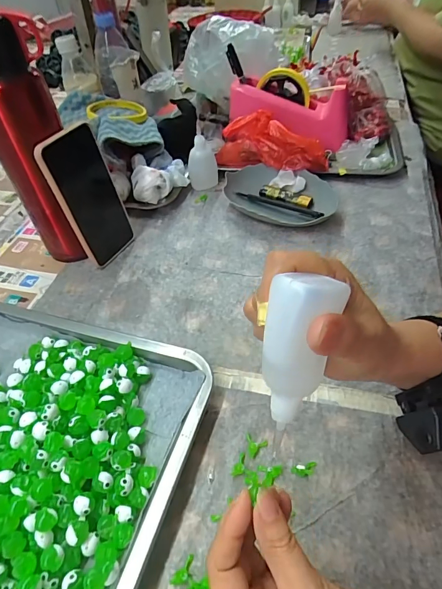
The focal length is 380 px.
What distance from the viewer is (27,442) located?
0.991 feet

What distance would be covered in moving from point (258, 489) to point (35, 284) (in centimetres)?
39.6

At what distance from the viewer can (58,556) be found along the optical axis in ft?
0.850

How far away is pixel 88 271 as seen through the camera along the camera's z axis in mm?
490

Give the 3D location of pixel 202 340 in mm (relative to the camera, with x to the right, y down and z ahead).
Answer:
(-20, 49, 405)

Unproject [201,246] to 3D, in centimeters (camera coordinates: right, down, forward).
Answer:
(-2.7, -6.4, 51.1)

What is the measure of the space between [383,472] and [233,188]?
1.361 feet

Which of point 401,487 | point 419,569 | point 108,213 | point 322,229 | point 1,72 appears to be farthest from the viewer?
point 108,213

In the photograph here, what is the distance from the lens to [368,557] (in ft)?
0.872

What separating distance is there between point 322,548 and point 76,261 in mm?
418

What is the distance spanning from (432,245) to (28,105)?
0.486 meters

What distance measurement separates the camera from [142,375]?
36.4 centimetres

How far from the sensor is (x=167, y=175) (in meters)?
0.544

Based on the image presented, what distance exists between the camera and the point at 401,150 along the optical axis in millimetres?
617

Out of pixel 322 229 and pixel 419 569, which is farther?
pixel 322 229

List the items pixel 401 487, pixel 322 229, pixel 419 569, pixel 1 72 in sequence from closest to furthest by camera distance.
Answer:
1. pixel 419 569
2. pixel 401 487
3. pixel 1 72
4. pixel 322 229

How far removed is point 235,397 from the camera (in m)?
0.357

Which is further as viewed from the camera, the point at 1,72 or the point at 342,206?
the point at 342,206

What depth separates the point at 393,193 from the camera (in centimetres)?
54.6

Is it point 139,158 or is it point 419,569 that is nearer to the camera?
point 419,569

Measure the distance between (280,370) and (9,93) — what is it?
14.85 inches

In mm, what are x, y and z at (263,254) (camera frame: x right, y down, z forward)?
(54, -51, 488)

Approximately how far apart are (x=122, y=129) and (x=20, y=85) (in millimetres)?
186
